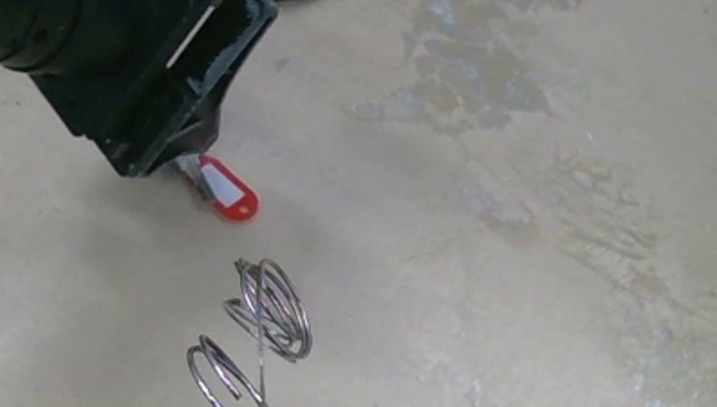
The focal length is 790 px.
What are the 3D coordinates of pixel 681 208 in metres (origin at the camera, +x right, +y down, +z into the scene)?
(0.180, 0.004, 0.460)

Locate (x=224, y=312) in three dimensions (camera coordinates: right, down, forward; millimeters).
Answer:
(-71, 57, 404)

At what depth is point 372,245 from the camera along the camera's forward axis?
1.412 ft

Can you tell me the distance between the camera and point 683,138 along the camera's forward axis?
48.4 centimetres

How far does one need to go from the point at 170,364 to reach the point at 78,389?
4.8cm

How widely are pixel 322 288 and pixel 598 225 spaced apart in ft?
0.521

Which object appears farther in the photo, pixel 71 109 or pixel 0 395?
pixel 0 395

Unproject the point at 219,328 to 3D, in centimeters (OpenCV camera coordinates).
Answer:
(-7.3, 6.5, 40.0)

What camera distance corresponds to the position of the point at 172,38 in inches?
12.19

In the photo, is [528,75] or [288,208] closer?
[288,208]

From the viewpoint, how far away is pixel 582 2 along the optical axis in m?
0.526

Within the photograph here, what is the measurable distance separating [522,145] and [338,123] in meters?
0.107

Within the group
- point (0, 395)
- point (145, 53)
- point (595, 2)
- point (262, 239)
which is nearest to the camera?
point (145, 53)

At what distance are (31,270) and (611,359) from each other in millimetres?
309

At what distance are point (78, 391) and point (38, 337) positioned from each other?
37mm

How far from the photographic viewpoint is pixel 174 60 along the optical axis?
32.5 cm

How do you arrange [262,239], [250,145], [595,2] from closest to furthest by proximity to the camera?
[262,239]
[250,145]
[595,2]

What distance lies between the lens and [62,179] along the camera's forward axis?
0.432 meters

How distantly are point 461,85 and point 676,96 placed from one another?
0.423 ft

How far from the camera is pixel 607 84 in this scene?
19.58 inches

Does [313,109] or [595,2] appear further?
[595,2]

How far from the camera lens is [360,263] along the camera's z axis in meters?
0.425

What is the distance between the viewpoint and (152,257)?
414mm
